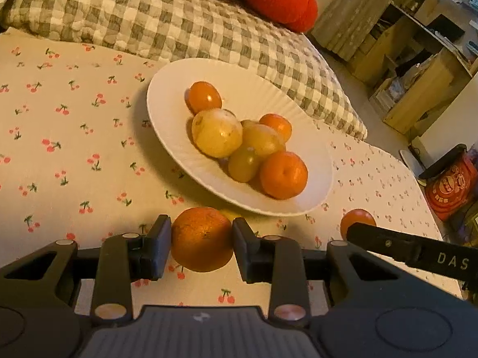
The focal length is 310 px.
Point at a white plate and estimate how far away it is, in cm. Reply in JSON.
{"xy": [249, 96], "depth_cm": 36.6}
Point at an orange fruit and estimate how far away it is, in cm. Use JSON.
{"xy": [283, 171], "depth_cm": 24.7}
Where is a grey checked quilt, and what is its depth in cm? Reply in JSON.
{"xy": [93, 1], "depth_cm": 31.8}
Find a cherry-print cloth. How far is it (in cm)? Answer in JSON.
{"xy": [41, 148], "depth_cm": 23.2}
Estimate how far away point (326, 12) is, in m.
2.116
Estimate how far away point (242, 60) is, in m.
0.403
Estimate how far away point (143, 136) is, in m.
0.288
